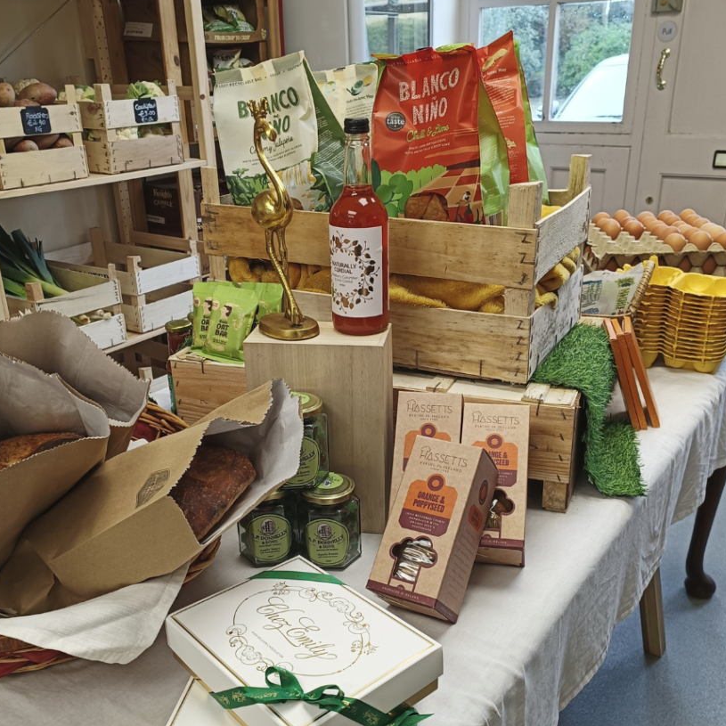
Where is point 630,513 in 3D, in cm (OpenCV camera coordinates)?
(39, 22, 106)

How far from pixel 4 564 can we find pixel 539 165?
3.19 ft

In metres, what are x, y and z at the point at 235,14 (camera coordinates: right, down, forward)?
(-0.50, -1.35, 2.84)

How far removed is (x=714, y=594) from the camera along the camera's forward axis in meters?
1.99

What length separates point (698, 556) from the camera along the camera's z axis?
1.94 meters

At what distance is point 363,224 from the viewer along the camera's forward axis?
3.13 feet

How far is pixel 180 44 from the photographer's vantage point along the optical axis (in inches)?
106

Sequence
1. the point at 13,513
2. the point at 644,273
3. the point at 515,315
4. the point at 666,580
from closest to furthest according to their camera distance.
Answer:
the point at 13,513, the point at 515,315, the point at 644,273, the point at 666,580

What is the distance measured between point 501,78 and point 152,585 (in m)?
0.91

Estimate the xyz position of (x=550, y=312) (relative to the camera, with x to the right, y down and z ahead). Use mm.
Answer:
(294, -80, 1153)

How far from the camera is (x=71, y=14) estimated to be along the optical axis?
8.27ft

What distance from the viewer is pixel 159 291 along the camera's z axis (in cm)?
269

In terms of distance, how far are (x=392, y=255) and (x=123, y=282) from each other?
1423 mm

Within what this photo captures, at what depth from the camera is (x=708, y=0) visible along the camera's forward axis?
10.4 feet

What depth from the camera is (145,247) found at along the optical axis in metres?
2.66

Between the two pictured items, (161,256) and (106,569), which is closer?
(106,569)

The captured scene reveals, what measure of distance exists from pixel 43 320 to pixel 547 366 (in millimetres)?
718

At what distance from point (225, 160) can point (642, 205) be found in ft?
9.64

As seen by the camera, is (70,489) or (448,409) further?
(448,409)

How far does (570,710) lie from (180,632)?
1.26 meters

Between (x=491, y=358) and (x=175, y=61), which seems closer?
(x=491, y=358)

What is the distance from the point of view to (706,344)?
143 cm

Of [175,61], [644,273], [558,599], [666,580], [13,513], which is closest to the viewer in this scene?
[13,513]
